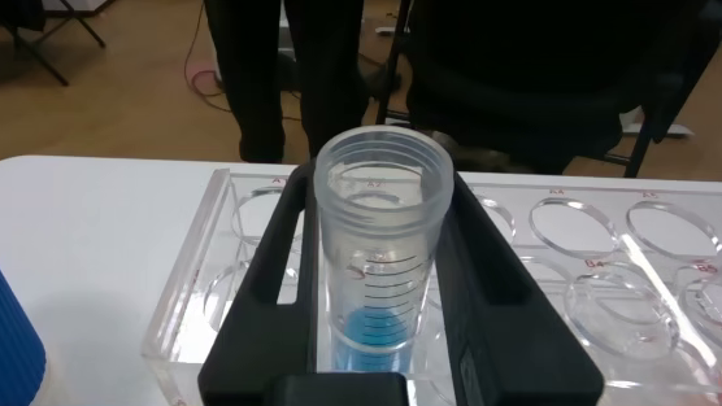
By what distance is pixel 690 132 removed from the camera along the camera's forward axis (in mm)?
1665

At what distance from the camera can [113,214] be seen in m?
0.234

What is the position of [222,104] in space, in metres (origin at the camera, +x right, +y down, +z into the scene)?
(-0.573, -0.409, 1.691)

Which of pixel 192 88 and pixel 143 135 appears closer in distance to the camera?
pixel 143 135

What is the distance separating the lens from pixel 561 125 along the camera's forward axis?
786 mm

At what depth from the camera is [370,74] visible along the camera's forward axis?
1.939 metres

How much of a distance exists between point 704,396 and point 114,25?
277.6 centimetres

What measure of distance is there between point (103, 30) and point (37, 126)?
0.947 meters

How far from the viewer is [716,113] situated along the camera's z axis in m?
1.803

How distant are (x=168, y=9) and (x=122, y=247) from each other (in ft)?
9.003

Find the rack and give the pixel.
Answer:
(209,282)

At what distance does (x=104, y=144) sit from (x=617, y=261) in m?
1.632

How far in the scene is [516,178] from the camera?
278 mm

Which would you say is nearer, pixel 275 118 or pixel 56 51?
pixel 275 118

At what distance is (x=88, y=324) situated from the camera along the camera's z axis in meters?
0.183

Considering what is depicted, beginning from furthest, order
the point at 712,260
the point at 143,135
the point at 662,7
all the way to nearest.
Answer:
the point at 143,135, the point at 662,7, the point at 712,260

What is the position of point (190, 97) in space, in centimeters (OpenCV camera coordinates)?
(-71.9, -44.4, 171.0)

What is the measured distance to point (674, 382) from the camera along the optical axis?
17.6cm
